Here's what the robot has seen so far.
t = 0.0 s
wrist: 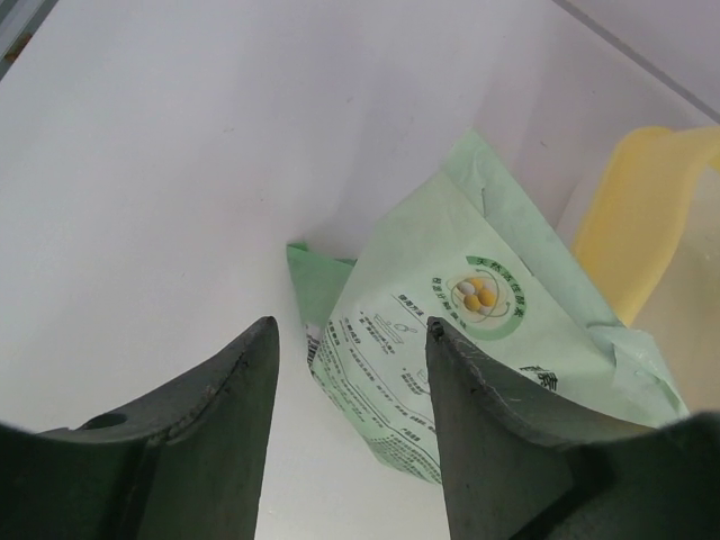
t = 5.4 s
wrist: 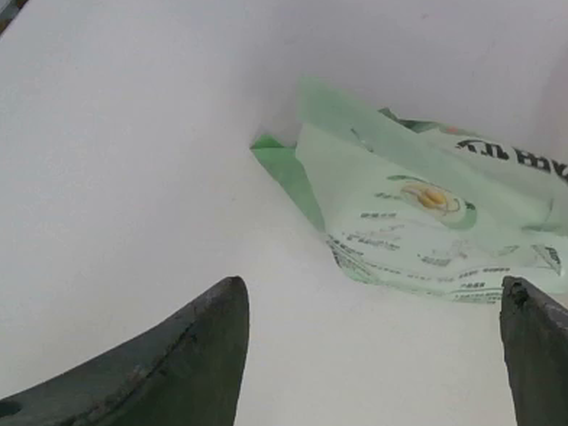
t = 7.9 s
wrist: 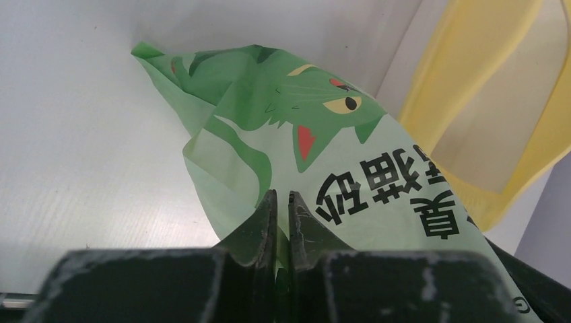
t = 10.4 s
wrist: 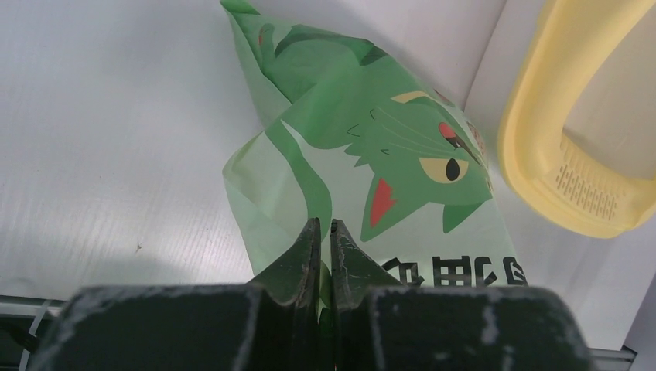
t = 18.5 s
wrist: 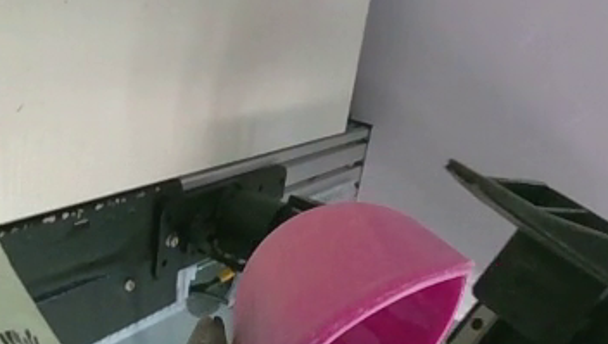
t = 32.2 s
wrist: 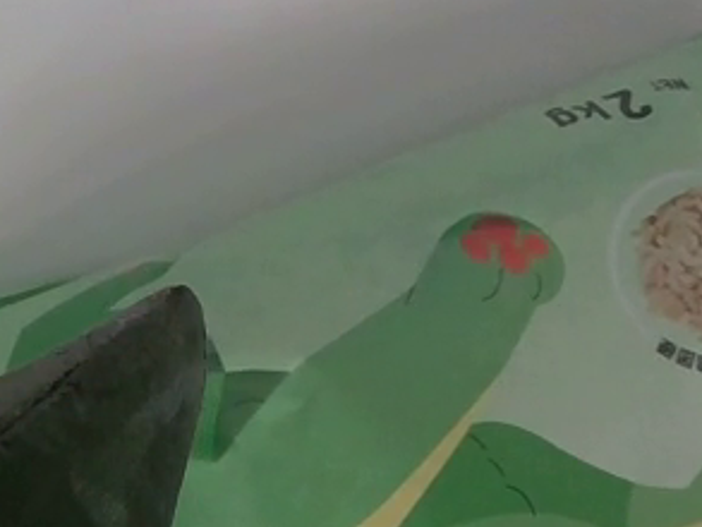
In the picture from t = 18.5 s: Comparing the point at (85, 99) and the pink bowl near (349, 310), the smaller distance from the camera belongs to the pink bowl near (349, 310).
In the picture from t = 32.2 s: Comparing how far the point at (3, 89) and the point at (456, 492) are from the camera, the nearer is the point at (456, 492).
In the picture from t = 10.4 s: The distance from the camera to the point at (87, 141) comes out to 22 centimeters.
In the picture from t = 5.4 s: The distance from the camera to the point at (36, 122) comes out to 43 centimeters.
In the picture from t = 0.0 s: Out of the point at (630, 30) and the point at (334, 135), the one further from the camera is the point at (630, 30).
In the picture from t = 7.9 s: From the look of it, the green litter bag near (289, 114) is 18 centimeters from the camera.
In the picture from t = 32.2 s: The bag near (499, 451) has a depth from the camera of 21 centimeters.
